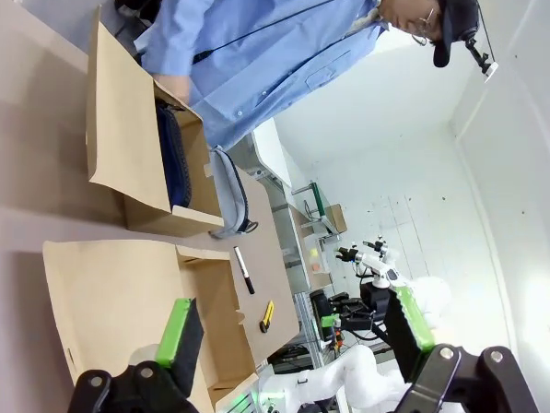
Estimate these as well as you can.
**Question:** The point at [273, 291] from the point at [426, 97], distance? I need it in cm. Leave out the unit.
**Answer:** 276.3

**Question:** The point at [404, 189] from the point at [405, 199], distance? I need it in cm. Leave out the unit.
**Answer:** 11.8

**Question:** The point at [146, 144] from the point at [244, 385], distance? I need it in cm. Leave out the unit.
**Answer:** 40.9

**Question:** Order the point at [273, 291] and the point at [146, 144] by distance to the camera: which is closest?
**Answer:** point at [146, 144]

